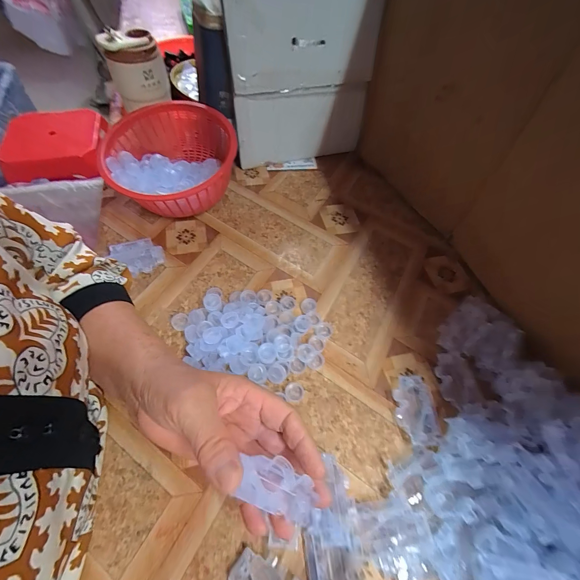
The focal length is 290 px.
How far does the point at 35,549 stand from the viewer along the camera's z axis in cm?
17.1

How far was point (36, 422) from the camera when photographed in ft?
0.61

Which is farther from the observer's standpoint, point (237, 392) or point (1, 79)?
point (1, 79)

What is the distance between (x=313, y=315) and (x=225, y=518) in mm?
220

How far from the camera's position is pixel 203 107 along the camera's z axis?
1.412 feet

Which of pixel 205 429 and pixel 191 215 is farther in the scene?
pixel 191 215

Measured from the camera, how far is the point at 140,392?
228mm

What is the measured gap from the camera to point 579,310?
0.46 m

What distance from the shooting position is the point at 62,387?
210 millimetres

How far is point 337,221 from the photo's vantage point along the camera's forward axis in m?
0.46

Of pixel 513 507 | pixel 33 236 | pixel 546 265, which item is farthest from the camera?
pixel 546 265

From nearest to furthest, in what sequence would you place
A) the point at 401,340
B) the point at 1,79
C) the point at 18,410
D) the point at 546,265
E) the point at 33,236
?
the point at 18,410, the point at 33,236, the point at 401,340, the point at 546,265, the point at 1,79

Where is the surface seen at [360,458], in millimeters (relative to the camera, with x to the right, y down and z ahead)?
(71, 169, 292)

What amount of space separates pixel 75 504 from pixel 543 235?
0.59 m

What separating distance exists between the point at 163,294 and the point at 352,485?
304 millimetres

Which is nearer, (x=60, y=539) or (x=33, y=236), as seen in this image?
(x=60, y=539)

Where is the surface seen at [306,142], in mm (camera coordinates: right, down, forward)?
(32, -281, 556)

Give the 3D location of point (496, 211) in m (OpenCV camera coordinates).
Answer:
(0.278, -0.105, 0.392)

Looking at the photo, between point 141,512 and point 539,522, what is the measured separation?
32.6cm

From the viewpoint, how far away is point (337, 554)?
9.90 inches

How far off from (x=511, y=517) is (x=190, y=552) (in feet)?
0.87

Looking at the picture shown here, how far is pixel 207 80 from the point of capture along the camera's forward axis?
0.43 metres

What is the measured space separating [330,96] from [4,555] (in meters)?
0.59
